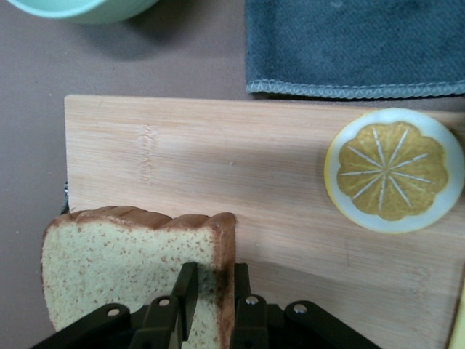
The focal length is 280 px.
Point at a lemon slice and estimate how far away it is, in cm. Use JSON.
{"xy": [394, 163], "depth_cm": 12.9}
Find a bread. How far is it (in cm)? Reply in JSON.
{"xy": [107, 254], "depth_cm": 17.7}
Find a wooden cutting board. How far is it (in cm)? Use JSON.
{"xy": [168, 156], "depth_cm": 17.2}
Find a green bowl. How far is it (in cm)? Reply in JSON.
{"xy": [76, 11], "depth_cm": 12.7}
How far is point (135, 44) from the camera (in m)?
0.18
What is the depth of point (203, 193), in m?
0.17
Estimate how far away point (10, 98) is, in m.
0.23
